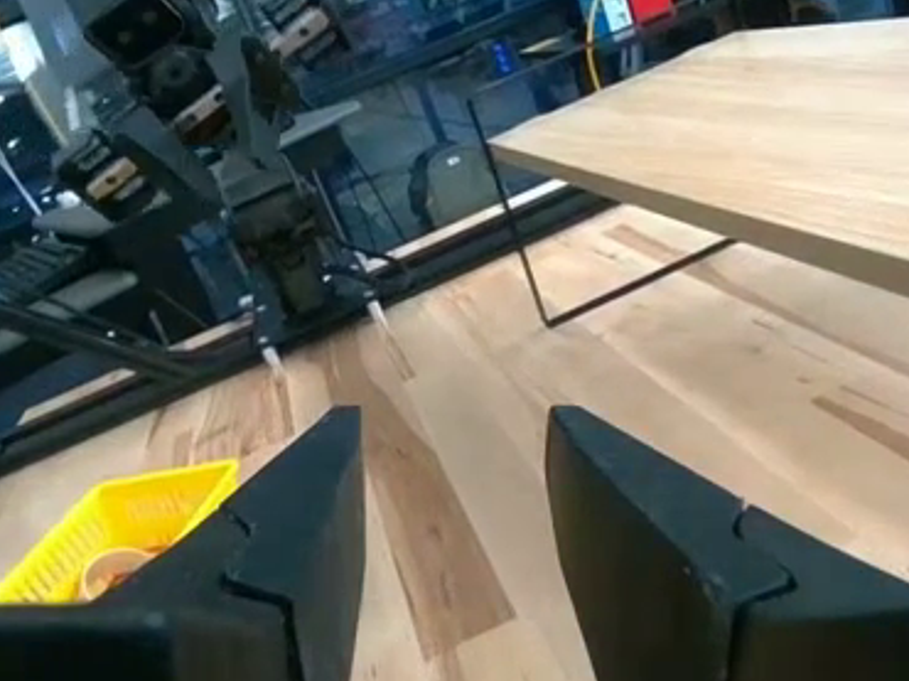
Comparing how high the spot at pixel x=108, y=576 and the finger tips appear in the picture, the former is lower.
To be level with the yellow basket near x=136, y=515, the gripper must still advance 31 centimetres.
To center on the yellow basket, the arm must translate left.
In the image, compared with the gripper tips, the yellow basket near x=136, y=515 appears lower.
